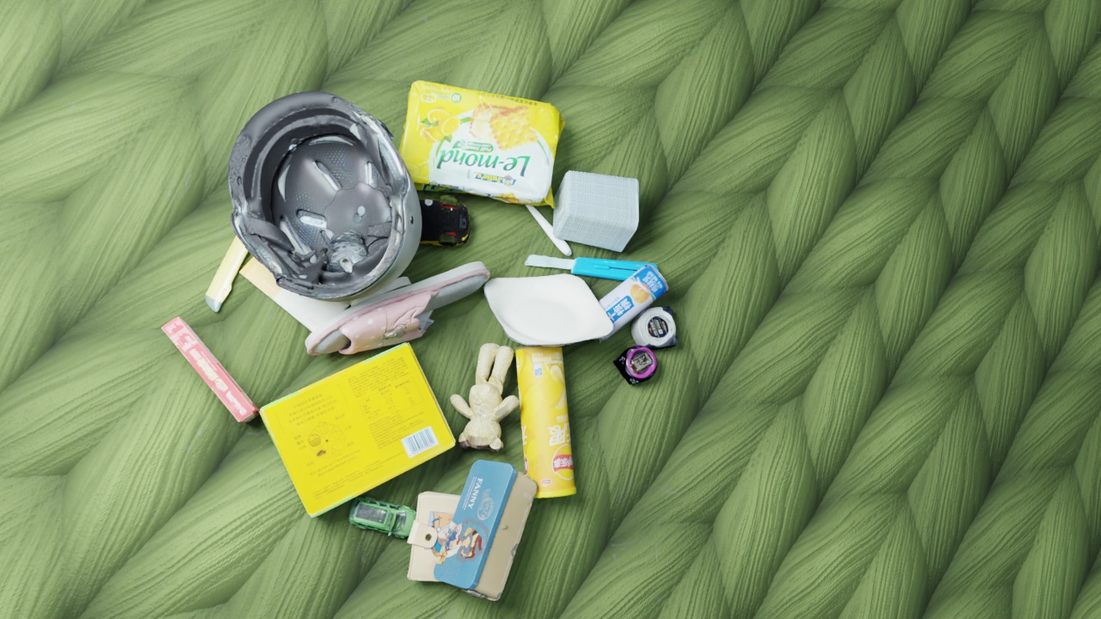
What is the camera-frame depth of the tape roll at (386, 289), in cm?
108.1
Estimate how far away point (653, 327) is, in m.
1.198
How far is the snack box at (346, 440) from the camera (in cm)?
105.1
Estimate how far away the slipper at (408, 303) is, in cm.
107.5
